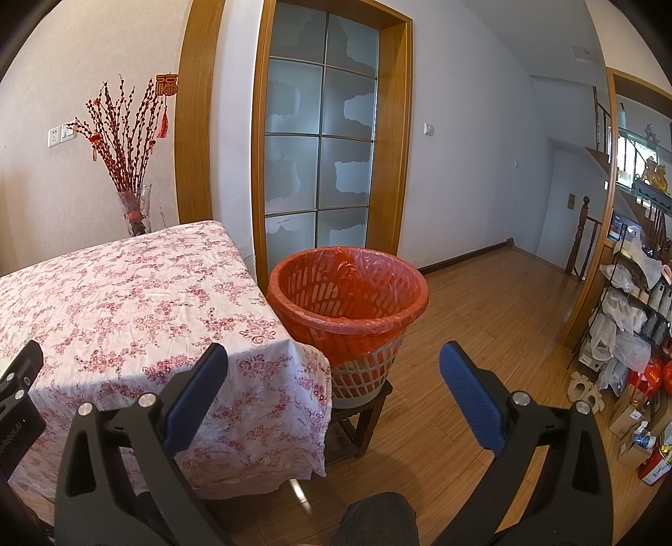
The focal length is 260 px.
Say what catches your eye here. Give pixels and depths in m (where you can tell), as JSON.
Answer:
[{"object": "glass-panelled door", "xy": [319, 139]}, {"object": "small dark wooden stool", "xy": [357, 420]}, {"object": "wooden floor", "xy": [483, 315], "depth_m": 1.679}, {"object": "red bag", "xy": [349, 294], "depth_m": 0.617}]

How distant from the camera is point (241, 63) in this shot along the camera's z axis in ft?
2.746

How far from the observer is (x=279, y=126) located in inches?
53.50

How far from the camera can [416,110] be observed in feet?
4.852

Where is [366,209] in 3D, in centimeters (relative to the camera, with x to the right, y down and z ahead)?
(25.8, -50.9, 198.0)

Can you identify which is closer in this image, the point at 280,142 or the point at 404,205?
the point at 280,142

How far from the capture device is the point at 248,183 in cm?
113.5

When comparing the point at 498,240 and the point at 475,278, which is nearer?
the point at 475,278

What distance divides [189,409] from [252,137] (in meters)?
1.233

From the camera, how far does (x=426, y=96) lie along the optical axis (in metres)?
1.469

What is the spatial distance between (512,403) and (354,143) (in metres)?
1.893

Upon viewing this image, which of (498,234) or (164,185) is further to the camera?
(498,234)

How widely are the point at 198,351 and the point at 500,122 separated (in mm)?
3255

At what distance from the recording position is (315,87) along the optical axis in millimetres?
1340

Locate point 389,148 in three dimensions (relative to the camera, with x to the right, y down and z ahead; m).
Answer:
(0.387, -0.880, 1.624)

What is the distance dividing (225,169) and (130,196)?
517 mm

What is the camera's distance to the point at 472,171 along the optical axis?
6.872ft

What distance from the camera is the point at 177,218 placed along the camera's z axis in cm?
100.6
